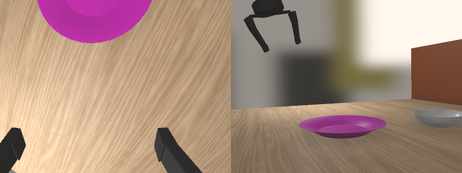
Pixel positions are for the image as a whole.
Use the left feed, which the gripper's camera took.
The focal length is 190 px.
From the viewpoint of this shot, is the spot at column 132, row 55 under 70 cm away?
yes
I'd like to know the distance between the spot at column 34, row 79 and the spot at column 102, row 110.
approx. 15.2 cm
Checking: how far is the spot at column 34, row 79 from my camera right now?
approx. 36.0 cm
Tell me if the spot at column 176, row 72 is farther away than the spot at column 60, row 94.
no
How far is the spot at column 176, row 72 located from the spot at column 16, row 118?
approx. 36.4 cm
What's the camera's distance to the spot at column 16, row 118?
approx. 40.5 cm
Distance from camera to the spot at column 225, row 159: does it exceed 80 cm?
no
